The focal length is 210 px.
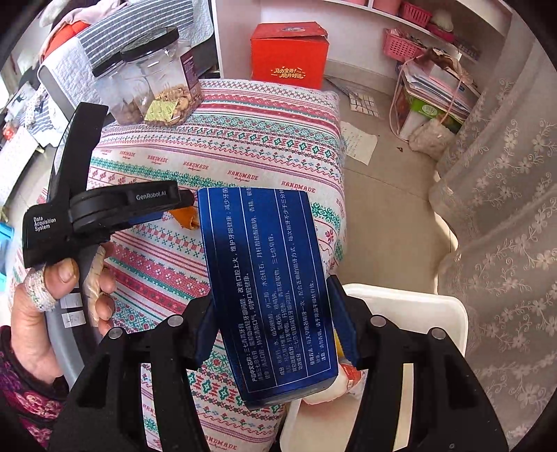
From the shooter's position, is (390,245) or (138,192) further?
(390,245)

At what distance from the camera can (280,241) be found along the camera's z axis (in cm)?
10.9

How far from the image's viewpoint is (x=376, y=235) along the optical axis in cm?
52.3

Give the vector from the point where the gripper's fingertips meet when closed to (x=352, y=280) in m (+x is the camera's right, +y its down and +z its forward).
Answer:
(0.173, 0.090, 0.350)

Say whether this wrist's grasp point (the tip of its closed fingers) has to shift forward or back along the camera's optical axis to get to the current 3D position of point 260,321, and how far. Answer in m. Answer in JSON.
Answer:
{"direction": "back", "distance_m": 0.032}

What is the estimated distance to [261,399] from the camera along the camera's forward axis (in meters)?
0.086

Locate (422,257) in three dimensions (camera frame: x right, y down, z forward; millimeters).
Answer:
(398, 85, 493)

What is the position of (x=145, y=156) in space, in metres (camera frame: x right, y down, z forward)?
(-0.209, -0.111, 0.276)

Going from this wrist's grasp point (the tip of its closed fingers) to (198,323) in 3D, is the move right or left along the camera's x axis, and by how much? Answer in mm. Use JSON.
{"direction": "left", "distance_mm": 33}

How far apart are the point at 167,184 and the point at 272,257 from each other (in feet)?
0.327

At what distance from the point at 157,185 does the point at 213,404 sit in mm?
208

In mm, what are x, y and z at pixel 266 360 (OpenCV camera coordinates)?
(-6, 67, 93)

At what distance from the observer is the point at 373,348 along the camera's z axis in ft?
0.213

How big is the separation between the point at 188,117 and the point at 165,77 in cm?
9.5

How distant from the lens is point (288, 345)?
0.097 metres

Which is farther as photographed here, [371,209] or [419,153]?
[419,153]

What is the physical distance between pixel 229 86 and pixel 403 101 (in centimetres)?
68.1

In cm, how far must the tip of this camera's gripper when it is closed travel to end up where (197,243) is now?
13.1

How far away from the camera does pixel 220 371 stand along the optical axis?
16.7cm

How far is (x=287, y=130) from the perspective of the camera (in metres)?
0.294

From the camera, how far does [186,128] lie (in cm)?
29.8

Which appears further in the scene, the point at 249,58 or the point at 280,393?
the point at 249,58

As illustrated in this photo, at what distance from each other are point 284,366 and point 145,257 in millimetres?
202

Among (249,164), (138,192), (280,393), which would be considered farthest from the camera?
(249,164)

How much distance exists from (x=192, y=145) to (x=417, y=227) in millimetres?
597

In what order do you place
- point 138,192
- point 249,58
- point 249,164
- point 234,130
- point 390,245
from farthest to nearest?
point 249,58
point 390,245
point 234,130
point 249,164
point 138,192

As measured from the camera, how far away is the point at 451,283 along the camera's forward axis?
1.199 feet
